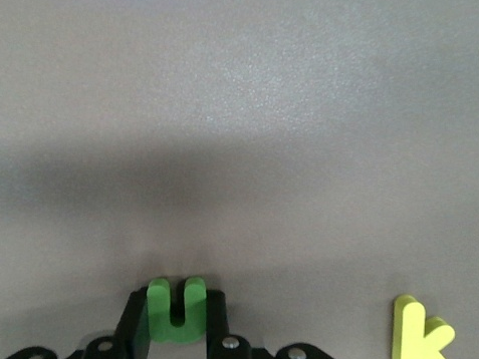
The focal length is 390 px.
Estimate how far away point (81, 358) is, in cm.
11.1
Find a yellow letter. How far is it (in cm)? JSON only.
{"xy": [421, 340], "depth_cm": 15.0}
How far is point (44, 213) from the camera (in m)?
0.154
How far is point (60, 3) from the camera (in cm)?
14.6
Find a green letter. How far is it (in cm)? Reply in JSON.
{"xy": [177, 331], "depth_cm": 14.9}
